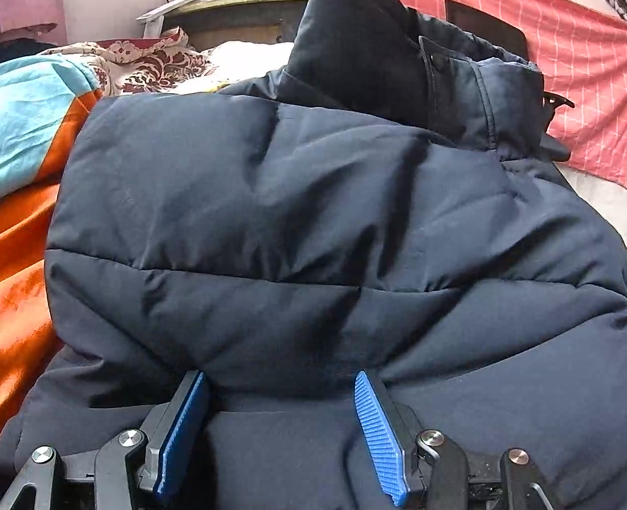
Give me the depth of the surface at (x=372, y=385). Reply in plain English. 95 millimetres.
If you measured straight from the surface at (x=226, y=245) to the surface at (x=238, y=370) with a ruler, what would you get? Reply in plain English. approx 43 millimetres
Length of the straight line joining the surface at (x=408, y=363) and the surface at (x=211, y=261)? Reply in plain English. 76 millimetres
